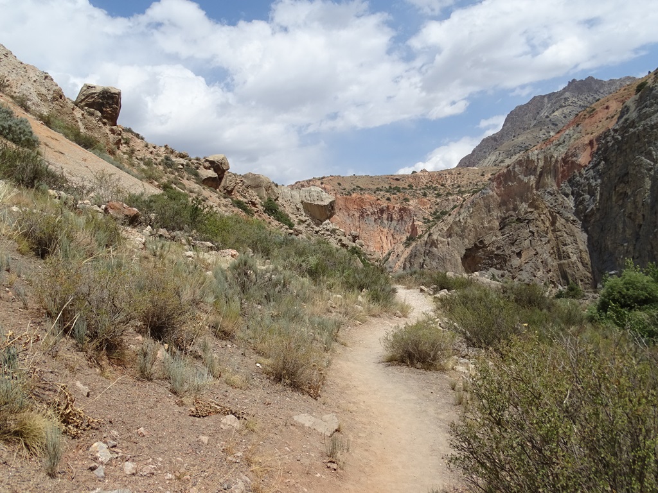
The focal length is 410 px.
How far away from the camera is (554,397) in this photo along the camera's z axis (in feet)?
7.77

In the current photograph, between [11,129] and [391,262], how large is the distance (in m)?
36.6

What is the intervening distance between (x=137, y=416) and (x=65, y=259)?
2713mm

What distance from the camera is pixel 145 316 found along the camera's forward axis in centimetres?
441

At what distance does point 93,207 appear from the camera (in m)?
8.62

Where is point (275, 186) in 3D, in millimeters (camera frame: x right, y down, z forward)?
(-5006, -5674, 38750)

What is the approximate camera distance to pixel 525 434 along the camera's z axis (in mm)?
2307

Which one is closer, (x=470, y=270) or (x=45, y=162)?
(x=45, y=162)

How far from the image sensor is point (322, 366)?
19.1 ft

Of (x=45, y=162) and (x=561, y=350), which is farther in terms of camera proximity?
(x=45, y=162)

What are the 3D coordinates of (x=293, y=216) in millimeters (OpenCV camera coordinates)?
(-2985, -2601, 34969)

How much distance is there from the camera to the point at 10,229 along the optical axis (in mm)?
5098

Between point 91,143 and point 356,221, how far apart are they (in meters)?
49.2

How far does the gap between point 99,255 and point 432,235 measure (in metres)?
32.8

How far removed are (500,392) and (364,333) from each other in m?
6.27

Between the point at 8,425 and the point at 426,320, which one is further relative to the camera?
the point at 426,320

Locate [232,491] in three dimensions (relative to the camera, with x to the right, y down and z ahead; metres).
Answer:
(-0.61, 1.55, 2.60)

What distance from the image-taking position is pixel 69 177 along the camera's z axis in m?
11.4

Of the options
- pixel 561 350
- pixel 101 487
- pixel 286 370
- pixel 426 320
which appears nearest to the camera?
pixel 101 487

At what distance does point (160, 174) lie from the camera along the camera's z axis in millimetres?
22062

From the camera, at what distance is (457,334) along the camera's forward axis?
7938 mm

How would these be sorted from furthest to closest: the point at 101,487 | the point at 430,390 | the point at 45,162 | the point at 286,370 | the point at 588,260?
the point at 588,260
the point at 45,162
the point at 430,390
the point at 286,370
the point at 101,487

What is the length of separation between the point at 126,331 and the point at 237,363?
129cm
